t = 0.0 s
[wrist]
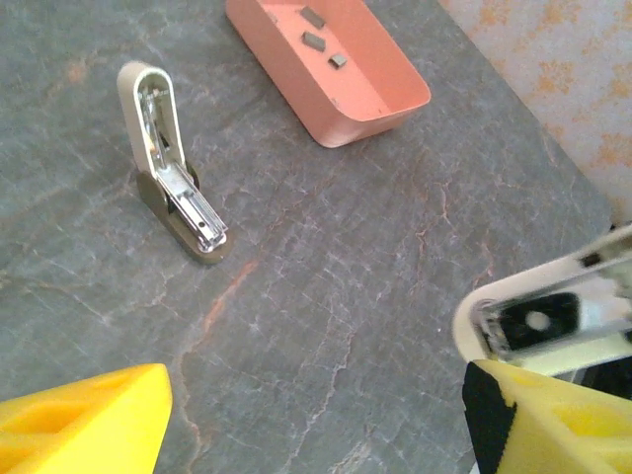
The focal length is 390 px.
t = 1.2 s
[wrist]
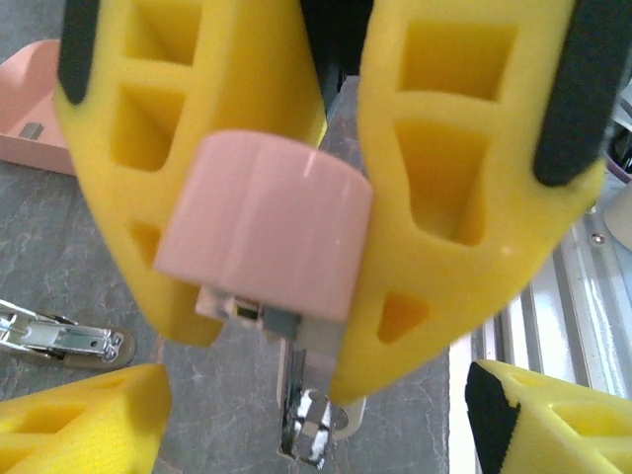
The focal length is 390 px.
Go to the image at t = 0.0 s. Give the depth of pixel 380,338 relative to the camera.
0.266m
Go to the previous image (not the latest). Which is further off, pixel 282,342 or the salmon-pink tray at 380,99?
the salmon-pink tray at 380,99
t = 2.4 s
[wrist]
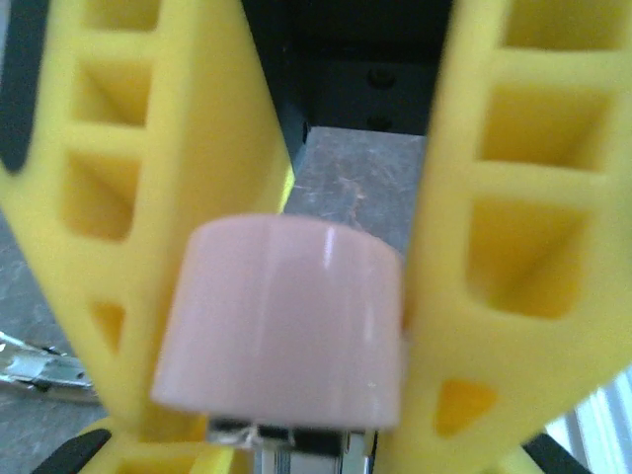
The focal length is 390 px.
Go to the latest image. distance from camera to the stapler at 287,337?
0.029m
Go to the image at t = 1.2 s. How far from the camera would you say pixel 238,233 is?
0.036m
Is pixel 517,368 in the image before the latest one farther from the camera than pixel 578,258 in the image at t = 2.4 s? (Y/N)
Y
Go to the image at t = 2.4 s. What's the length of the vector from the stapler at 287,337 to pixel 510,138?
0.031m
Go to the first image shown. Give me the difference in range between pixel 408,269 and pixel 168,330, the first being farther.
0.103m
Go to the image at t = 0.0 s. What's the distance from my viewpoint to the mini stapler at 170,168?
0.219m
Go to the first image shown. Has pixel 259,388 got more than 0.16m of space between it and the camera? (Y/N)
Y
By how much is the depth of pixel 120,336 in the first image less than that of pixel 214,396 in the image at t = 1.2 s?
0.043m
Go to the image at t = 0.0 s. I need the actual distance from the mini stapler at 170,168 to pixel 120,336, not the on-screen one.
0.094m
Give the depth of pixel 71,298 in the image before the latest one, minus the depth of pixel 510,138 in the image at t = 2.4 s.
0.229m
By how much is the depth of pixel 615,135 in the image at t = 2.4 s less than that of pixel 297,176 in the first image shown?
0.263m
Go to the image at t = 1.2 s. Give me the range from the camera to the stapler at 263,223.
0.036m
